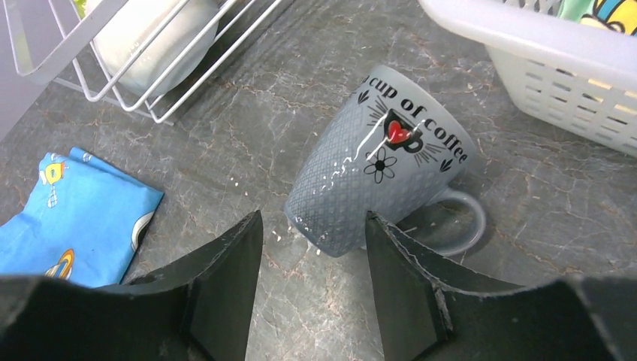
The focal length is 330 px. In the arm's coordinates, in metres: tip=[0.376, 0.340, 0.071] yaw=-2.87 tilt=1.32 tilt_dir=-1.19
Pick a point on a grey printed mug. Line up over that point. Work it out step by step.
Grey printed mug: pixel (394, 148)
Where the gripper would land: (316, 219)
Gap right in the picture ~ 0.040 m
Gap up in the picture ~ 0.025 m
Picture right, in the arm's axes = (cos(yaw), sin(yaw)) = (cos(-2.87), sin(-2.87)) = (-0.963, -0.268)
Picture up, in the arm's axes = (-sin(yaw), cos(yaw)) = (0.268, -0.963)
Move = gap right * picture right + gap up * picture up = 0.040 * (-0.963, -0.268) + 0.025 * (0.268, -0.963) = (-0.032, -0.035) m
New position = tip + move = (0.376, 0.340) + (-0.032, -0.035) = (0.344, 0.305) m
Length of the move = sqrt((-0.032)**2 + (-0.035)**2) = 0.047 m
Lined up before the move (within 0.02 m)? 0.047 >= 0.02, so no
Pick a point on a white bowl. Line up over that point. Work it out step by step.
White bowl: pixel (140, 15)
Where the gripper would land: (316, 219)
Gap right in the picture ~ -0.137 m
Gap up in the picture ~ 0.170 m
Picture right, in the arm's axes = (cos(yaw), sin(yaw)) = (cos(-2.87), sin(-2.87)) = (-0.963, -0.268)
Picture up, in the arm's axes = (-sin(yaw), cos(yaw)) = (0.268, -0.963)
Move = gap right * picture right + gap up * picture up = -0.137 * (-0.963, -0.268) + 0.170 * (0.268, -0.963) = (0.177, -0.127) m
New position = tip + move = (0.376, 0.340) + (0.177, -0.127) = (0.553, 0.213) m
Length of the move = sqrt(0.177**2 + (-0.127)**2) = 0.218 m
Lined up before the move (within 0.02 m)? 0.218 >= 0.02, so no
